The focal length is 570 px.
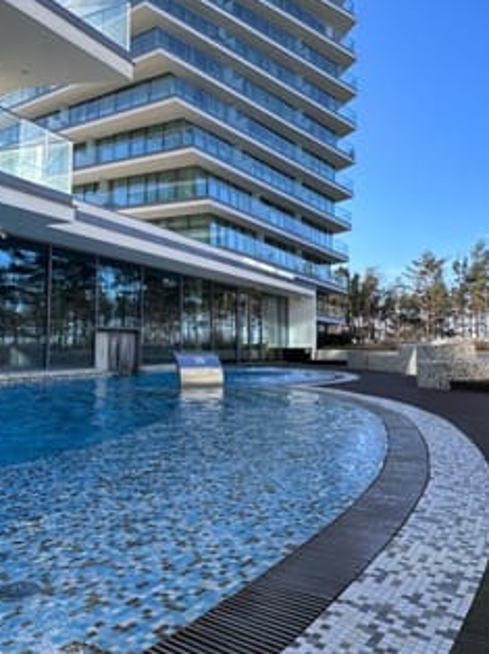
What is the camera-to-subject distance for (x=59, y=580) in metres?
3.33

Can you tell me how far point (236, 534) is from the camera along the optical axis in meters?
4.13

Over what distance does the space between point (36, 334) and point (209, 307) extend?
10860mm

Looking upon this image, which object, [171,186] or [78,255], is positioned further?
[171,186]

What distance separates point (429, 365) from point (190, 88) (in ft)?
59.0

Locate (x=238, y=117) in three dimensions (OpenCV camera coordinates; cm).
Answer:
(-32, -1088, 2899)

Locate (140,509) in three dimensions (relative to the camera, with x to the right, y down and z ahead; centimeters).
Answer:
(-85, 148, 471)

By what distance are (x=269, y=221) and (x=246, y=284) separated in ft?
12.9

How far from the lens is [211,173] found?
2694cm

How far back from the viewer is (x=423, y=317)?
201 feet

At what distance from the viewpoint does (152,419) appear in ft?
32.8

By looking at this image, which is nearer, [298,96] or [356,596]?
[356,596]

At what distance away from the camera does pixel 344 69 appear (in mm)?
38335

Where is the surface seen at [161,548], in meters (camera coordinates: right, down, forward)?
(-0.55, 1.46, 3.82)

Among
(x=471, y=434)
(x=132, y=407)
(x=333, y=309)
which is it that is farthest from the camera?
(x=333, y=309)

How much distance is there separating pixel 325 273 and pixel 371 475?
29794 mm

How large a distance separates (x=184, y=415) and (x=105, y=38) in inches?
335

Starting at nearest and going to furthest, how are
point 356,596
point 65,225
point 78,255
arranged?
point 356,596, point 65,225, point 78,255

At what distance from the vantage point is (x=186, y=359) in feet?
52.4

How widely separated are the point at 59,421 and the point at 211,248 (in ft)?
49.8

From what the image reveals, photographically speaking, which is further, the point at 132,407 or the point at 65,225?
the point at 65,225

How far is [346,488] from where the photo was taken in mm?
5209

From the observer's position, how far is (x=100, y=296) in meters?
19.8
